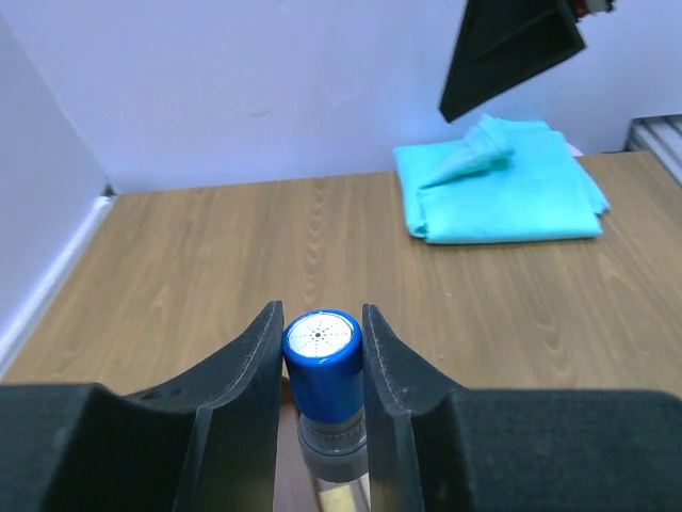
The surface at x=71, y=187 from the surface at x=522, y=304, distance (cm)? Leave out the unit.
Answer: 57.6
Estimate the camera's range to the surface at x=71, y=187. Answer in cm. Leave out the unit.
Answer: 55.7
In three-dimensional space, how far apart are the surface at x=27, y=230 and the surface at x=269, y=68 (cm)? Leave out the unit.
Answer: 34.5
